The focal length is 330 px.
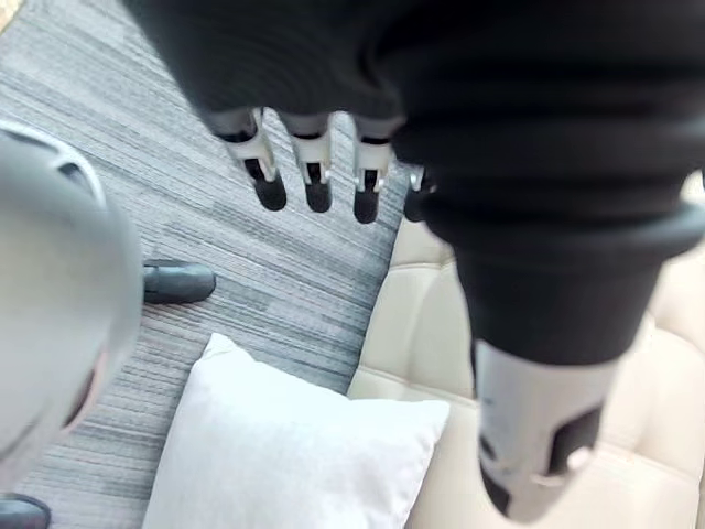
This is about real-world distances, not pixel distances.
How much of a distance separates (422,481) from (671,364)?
39.6 centimetres

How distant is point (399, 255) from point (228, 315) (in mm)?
330

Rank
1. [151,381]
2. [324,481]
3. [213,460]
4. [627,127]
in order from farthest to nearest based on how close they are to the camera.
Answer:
[151,381] > [213,460] > [324,481] > [627,127]

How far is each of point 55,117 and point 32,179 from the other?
44.9cm

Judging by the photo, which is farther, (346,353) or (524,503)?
(346,353)

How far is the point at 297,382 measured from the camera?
0.476 metres

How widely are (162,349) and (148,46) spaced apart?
0.503 meters

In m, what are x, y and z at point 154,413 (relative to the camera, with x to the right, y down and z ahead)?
(-0.320, 0.215, 0.518)

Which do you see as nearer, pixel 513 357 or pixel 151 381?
pixel 513 357

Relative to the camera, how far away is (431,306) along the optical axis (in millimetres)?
491

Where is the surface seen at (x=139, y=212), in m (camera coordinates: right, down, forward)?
(-0.354, -0.100, 0.534)

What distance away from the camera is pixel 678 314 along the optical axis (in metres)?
0.477

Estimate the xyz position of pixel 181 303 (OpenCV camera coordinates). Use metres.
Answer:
(-0.296, 0.047, 0.549)

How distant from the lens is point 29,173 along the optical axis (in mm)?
186

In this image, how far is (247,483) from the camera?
0.358 meters

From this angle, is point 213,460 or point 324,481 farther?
point 213,460

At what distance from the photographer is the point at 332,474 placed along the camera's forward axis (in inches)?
13.15

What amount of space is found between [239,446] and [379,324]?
0.294 m

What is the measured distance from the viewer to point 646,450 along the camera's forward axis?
416 millimetres

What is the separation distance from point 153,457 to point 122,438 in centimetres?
5.5

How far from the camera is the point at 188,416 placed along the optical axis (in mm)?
469

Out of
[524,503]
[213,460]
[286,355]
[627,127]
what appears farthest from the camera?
[286,355]

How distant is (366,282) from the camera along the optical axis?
2.310 feet
